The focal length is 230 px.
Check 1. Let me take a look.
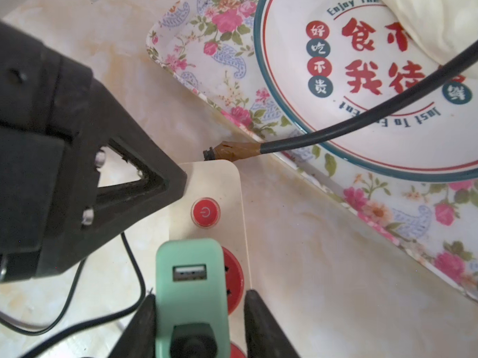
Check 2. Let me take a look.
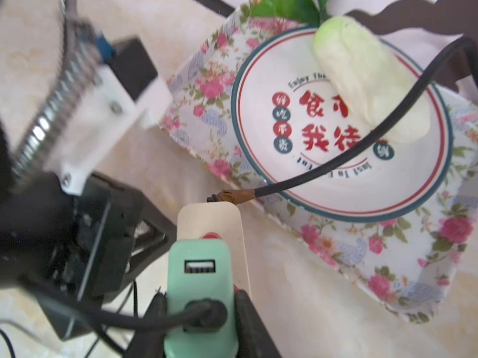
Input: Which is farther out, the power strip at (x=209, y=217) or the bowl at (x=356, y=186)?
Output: The bowl.
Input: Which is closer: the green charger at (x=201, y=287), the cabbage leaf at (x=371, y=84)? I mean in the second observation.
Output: The green charger.
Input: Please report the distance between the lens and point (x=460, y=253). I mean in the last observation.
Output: 22.3 cm.
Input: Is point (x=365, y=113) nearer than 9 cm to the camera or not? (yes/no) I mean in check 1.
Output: No.
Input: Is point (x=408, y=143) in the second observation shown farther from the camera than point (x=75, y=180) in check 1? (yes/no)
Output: Yes.
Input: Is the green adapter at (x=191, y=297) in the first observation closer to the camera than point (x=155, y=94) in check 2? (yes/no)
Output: Yes.
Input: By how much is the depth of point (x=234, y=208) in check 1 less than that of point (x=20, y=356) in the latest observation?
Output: 2.3 cm.
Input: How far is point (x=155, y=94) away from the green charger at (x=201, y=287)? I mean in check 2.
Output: 11.2 cm.
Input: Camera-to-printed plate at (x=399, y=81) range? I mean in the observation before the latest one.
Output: 20.2 cm.
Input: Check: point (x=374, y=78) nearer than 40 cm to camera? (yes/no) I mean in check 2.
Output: Yes.
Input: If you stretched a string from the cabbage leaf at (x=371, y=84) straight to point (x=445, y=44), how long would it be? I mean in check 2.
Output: 8.8 cm.
